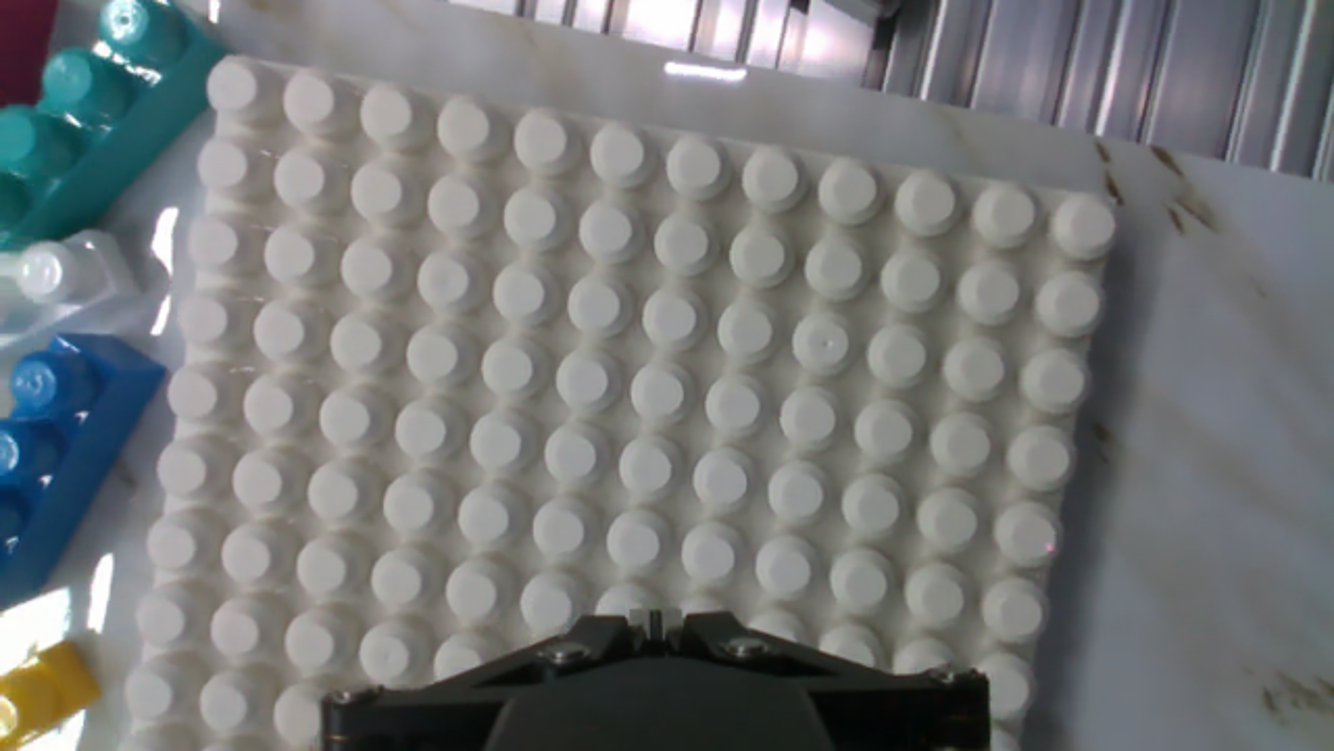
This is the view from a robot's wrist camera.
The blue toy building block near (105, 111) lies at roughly 381 mm from the camera.
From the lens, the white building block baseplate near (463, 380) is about 398 mm away.
